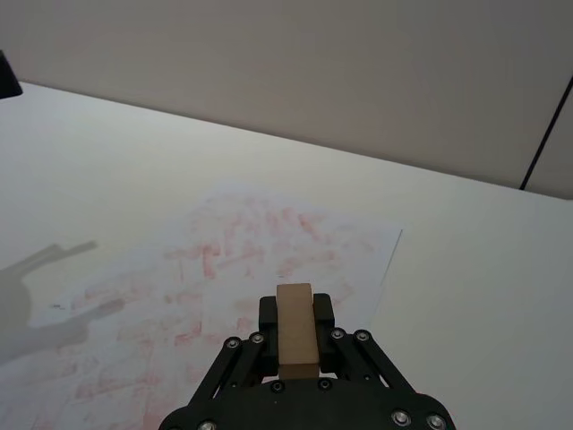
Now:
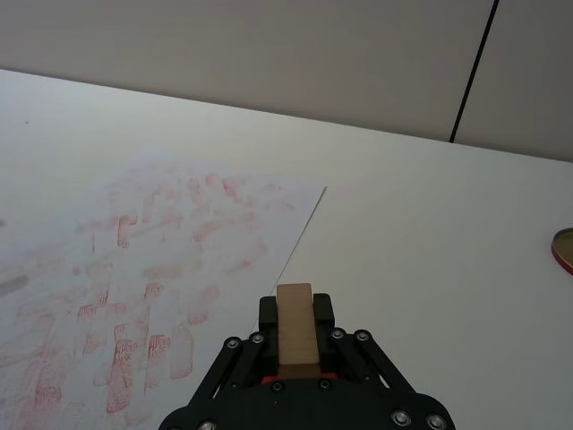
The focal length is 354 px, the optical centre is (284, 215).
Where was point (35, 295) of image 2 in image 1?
[132, 319]
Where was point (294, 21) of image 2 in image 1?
[370, 67]
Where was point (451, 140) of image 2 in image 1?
[522, 187]
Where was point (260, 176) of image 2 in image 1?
[334, 214]
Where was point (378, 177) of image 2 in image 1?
[452, 223]
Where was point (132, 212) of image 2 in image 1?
[214, 243]
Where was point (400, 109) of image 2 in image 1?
[470, 155]
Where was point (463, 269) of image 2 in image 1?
[558, 326]
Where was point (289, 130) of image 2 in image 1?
[357, 169]
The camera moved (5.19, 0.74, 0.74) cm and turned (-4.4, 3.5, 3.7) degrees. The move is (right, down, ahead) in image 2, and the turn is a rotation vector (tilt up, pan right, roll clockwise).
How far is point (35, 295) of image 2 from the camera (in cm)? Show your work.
In image 1: (132, 319)
Lens distortion: small
Without the rotation = (132, 319) rotated by (4.4, -3.5, -3.7) degrees = (115, 303)
Disparity in x = 115 − 35 = 80 px
Pixels from centre = 115 − 284 = -169 px
Depth = (focal length × move right − pixels from centre × move ahead) ÷ disparity = (354 × 5.19 − (-169) × 0.74) ÷ 80 = (1837.26 − (-125.06)) ÷ 80 = 1962.32 ÷ 80 = 24.5 cm
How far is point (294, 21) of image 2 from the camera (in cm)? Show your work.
In image 1: (370, 67)
Lens distortion: small
Without the rotation = (370, 67) rotated by (4.4, -3.5, -3.7) degrees = (339, 31)
Disparity in x = 339 − 294 = 45 px
Pixels from centre = 339 − 284 = 55 px
Depth = (focal length × move right − pixels from centre × move ahead) ÷ disparity = (354 × 5.19 − 55 × 0.74) ÷ 45 = (1837.26 − 40.7) ÷ 45 = 1796.56 ÷ 45 = 39.9 cm
